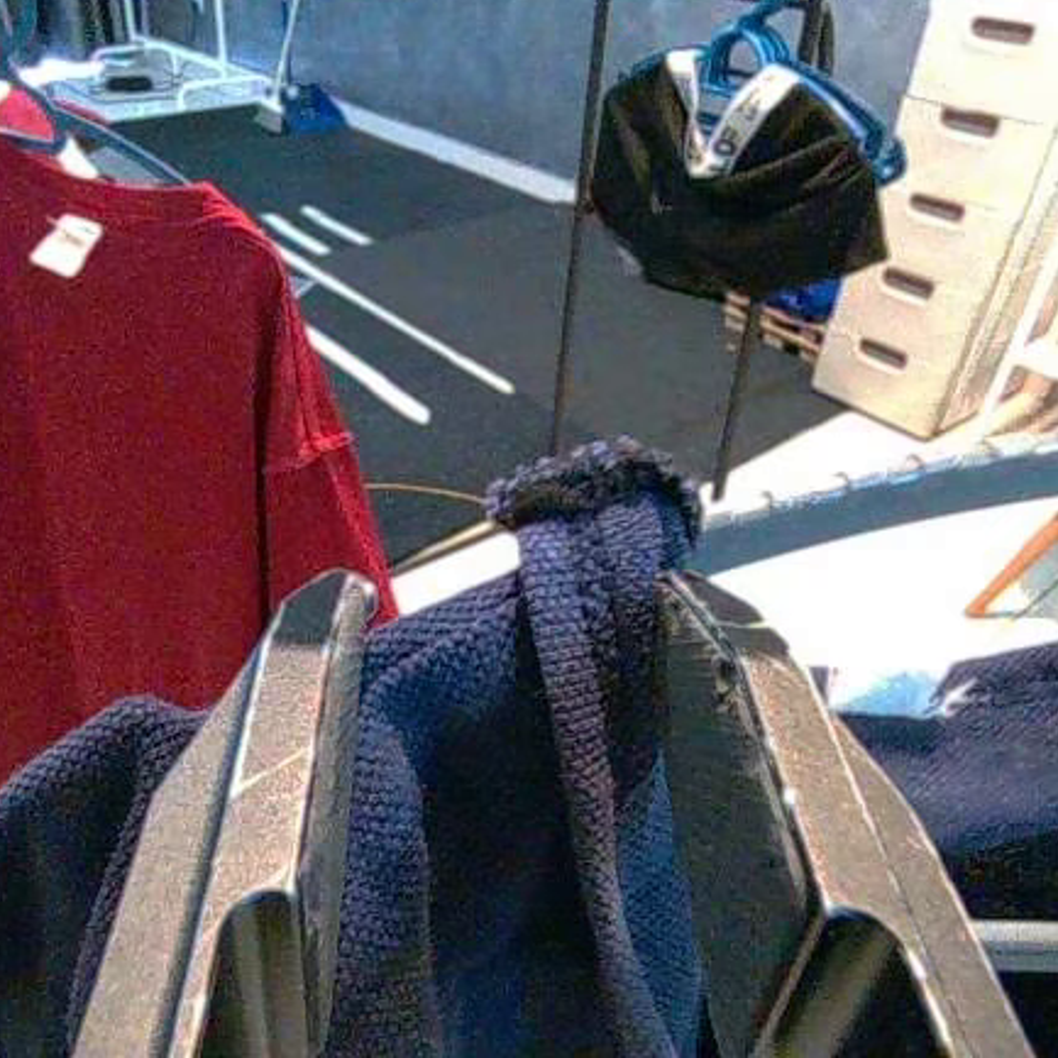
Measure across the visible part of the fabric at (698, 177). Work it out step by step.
Real span ~ 28.5 cm
Edge pixels: (594, 161), (879, 207)
Span in pixels = sqrt((879 - 594)**2 + (207 - 161)**2) = 289 px
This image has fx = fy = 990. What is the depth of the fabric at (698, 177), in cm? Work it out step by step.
Distance = focal length * real span / span in pixels = 990 * 28.5 / 289 = 97.6 cm
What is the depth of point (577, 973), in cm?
11.6
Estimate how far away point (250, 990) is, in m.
0.063
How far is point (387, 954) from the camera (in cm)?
10.0
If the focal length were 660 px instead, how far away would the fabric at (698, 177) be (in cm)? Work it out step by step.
Distance = focal length * real span / span in pixels = 660 * 28.5 / 289 = 65.1 cm
